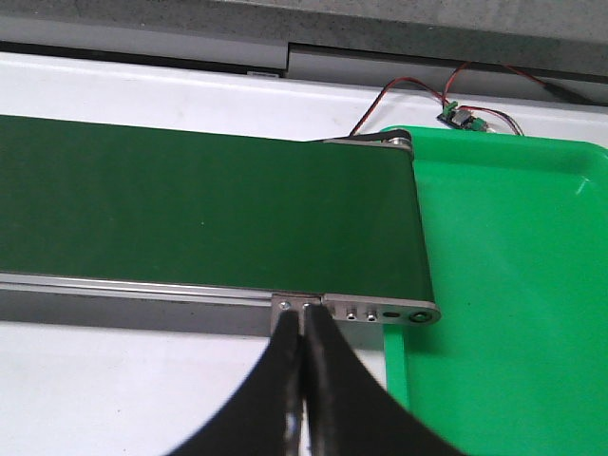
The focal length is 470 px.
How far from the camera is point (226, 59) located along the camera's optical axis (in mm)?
558

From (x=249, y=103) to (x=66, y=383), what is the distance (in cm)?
33.3

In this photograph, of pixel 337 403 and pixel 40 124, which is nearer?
pixel 337 403

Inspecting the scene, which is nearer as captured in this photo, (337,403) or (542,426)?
(337,403)

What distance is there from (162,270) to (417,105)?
370mm

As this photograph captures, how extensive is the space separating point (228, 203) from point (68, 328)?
0.491ft

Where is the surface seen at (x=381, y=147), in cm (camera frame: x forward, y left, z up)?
(40.3, -6.9, 6.0)

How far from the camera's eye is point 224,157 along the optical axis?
1.253ft

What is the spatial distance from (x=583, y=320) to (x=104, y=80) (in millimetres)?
530

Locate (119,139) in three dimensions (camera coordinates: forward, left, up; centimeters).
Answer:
(38.3, 14.8, 6.3)

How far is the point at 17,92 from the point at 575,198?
59.1 centimetres

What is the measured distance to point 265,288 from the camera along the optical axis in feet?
1.017

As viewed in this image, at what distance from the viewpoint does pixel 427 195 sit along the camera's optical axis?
46.2 centimetres

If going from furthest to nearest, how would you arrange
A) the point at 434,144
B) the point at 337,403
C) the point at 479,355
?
1. the point at 434,144
2. the point at 479,355
3. the point at 337,403

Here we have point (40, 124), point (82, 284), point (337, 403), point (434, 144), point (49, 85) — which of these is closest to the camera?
point (337, 403)

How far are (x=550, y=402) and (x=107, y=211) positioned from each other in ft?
1.137

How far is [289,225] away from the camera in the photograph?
1.129 feet

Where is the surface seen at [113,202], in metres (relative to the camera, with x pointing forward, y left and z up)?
(0.342, 0.136, 0.010)

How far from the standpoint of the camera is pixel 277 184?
0.368m

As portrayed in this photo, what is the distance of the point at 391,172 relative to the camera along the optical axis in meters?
0.386

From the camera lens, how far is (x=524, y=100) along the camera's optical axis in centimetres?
57.4

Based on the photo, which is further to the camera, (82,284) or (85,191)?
(85,191)

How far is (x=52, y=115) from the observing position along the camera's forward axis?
0.489m
